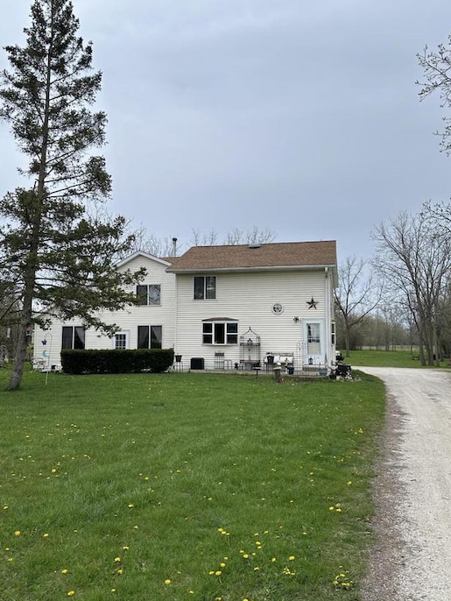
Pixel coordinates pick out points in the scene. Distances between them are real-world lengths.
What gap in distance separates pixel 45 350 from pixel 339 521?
24.1 m

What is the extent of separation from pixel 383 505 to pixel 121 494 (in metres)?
2.92

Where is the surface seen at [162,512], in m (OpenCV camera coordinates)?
(-0.63, 2.12, 4.97)

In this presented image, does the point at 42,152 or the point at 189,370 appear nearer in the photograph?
the point at 42,152

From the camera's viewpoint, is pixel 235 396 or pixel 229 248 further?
pixel 229 248

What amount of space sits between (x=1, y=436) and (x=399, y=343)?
75.1m

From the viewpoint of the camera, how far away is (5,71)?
1673 centimetres

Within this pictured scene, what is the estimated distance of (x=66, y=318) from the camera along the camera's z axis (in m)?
17.0

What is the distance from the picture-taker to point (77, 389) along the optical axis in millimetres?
16456

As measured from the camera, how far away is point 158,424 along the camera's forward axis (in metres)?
9.83

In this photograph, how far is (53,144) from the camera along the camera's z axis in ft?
55.5

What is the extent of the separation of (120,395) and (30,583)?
36.9 ft

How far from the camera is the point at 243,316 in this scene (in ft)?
78.8

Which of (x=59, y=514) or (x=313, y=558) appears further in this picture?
(x=59, y=514)

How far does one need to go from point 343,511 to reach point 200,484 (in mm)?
1645

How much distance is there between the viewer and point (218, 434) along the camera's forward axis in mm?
8749

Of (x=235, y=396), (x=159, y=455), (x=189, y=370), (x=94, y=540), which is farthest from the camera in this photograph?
(x=189, y=370)

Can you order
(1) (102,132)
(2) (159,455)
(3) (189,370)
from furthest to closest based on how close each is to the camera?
(3) (189,370) > (1) (102,132) > (2) (159,455)

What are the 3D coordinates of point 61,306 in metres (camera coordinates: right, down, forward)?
(-5.37, 0.19, 16.08)

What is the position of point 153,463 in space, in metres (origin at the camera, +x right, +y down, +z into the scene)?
(-0.98, 2.23, 6.80)

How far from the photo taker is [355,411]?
12.4 metres

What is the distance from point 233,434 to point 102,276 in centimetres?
903

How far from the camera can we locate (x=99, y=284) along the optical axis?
1603 cm
